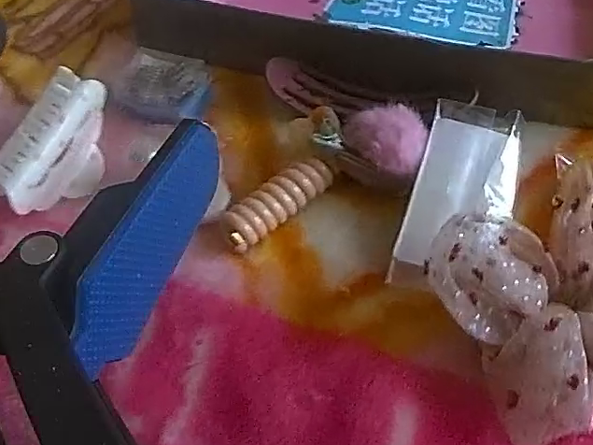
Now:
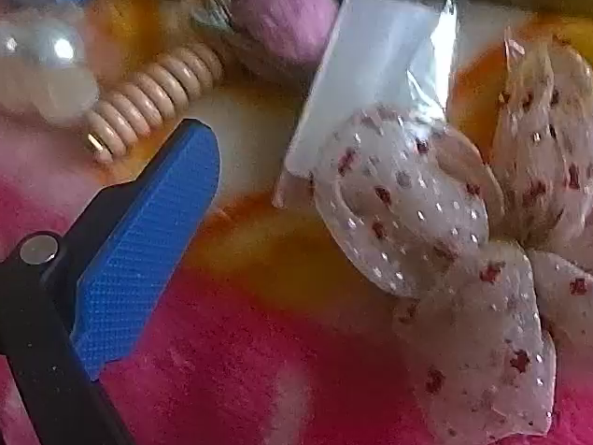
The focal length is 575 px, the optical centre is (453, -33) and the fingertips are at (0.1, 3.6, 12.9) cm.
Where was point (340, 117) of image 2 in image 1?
[443, 220]
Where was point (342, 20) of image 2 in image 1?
[431, 142]
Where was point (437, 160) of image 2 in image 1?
[512, 248]
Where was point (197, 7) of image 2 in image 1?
[313, 130]
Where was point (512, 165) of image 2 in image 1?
[564, 251]
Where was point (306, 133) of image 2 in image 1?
[410, 229]
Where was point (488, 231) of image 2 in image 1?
[548, 298]
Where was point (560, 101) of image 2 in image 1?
out of view
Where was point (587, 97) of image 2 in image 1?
out of view
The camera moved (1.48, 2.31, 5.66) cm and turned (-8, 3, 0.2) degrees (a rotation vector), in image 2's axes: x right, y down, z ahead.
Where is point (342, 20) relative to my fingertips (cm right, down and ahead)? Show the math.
In image 1: (431, 142)
Lens distortion: small
Corrected for the turn = (431, 142) rotated by (8, -3, -0.2) degrees = (402, 58)
Parallax in x = 402 − 342 = 60 px
Pixels from centre = 402 − 453 = -51 px
Depth = (focal length × move right − pixels from centre × move ahead) ÷ parallax = (575 × 1.48 − (-51) × 5.66) ÷ 60 = (851 − (-288.66)) ÷ 60 = 1139.66 ÷ 60 = 19.0 cm
Right of the camera = (x − centre x) × depth ÷ focal length = (342 − 453) × 19.0 ÷ 575 = -3.7 cm
Down from the camera = (y − centre y) × depth ÷ focal length = (20 − (-33)) × 19.0 ÷ 575 = 1.8 cm
From the fingertips = (right, down, depth) − fingertips = (-3.7, 1.8, 19.0) − (0.1, 3.6, 12.9) = (-3.8, -1.8, 6.1) cm
Between the fingers? no
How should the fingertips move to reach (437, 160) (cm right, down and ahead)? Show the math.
In image 1: (512, 248)
Lens distortion: too large to triangulate
Depth ≈ 13.5 cm
Right of the camera ≈ -0.4 cm
Down from the camera ≈ 4.7 cm
From the fingertips = (right, down, depth) − fingertips = (-0.4, 4.7, 13.5) − (0.1, 3.6, 12.9) = (-0.5, 1.1, 0.6) cm
Between the fingers? maybe
